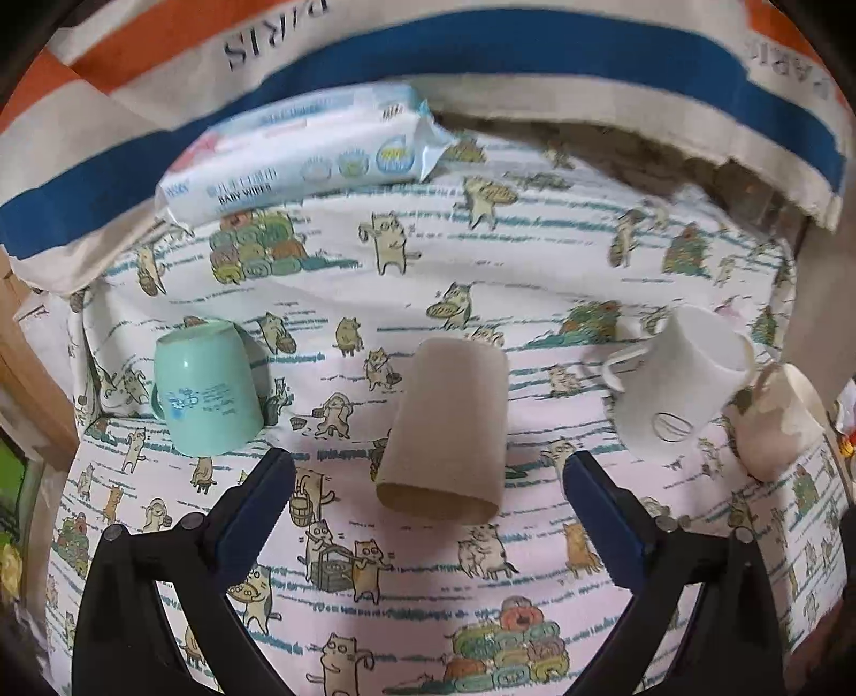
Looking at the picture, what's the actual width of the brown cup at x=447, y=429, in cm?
I'd put it at 6.4 cm.
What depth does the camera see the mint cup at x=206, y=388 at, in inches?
Roughly 7.9 in.
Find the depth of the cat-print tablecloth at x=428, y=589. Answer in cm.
Close to 16.3 cm.
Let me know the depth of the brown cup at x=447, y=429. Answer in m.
The depth is 0.169 m.
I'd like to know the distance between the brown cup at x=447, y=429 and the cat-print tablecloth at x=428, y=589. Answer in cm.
Estimated: 10.3 cm.
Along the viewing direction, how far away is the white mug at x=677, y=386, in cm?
Approximately 17.3 cm.
